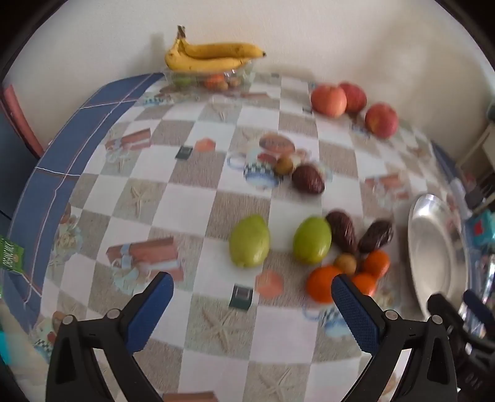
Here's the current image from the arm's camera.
Could a parallel gripper set to 0.02 m close around the green fruit at (250, 236)? Format: JSON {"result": false}
Out of the green fruit at (250, 236) and the small brown fruit at (306, 179), which is closer in? Format: JSON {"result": "green fruit"}
How far from the small tan fruit at (346, 263) is the green fruit at (250, 236) in meters? No need to be exact. Format: JSON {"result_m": 0.10}
